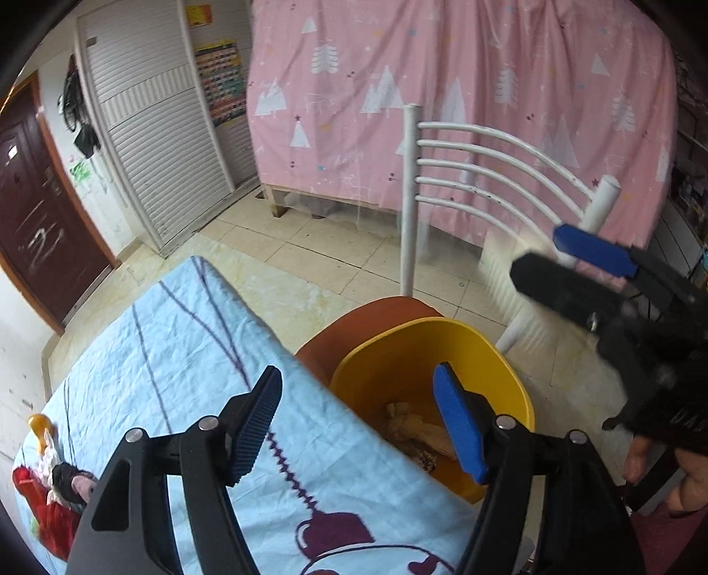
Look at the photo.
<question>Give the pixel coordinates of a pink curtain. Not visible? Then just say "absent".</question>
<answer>(443, 89)</answer>
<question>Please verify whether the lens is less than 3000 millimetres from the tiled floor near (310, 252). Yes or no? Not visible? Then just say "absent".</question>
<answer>Yes.</answer>
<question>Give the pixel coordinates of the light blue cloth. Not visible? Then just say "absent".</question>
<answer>(190, 336)</answer>
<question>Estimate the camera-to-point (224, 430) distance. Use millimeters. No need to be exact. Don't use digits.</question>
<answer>Seventy millimetres.</answer>
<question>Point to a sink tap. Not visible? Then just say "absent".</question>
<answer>absent</answer>
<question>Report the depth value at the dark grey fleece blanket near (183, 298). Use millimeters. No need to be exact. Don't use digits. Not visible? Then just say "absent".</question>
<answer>absent</answer>
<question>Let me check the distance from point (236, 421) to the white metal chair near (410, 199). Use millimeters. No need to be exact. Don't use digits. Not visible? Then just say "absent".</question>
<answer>Four hundred eighty-one millimetres.</answer>
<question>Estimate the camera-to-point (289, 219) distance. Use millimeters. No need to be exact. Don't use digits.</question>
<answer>One thousand six hundred twenty-three millimetres.</answer>
